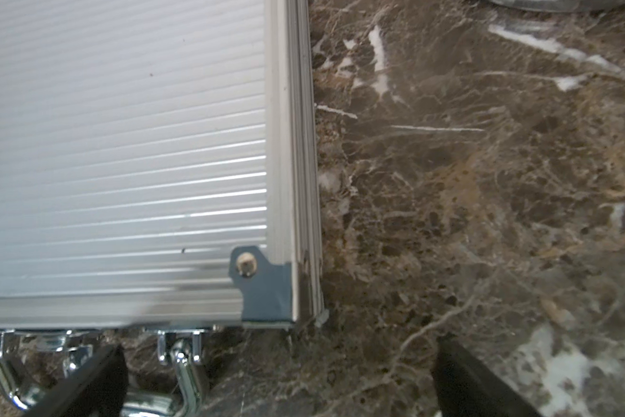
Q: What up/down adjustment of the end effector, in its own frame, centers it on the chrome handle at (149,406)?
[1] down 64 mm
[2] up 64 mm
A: [1] down 64 mm
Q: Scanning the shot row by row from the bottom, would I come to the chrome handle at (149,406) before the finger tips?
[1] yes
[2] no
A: [1] yes
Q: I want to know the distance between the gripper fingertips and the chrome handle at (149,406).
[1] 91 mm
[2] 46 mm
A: [1] 91 mm
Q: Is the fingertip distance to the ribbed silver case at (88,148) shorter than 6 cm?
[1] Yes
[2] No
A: [2] No
